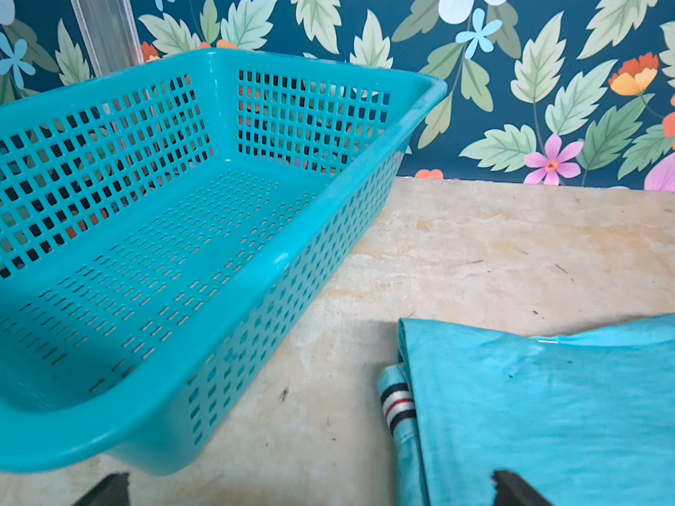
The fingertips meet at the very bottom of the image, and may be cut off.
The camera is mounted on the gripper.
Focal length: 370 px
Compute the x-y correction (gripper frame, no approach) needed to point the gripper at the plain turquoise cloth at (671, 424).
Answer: 16.5 centimeters to the right, then 4.9 centimeters down.
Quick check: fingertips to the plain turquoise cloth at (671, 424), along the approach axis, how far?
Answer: 6.5 centimeters.
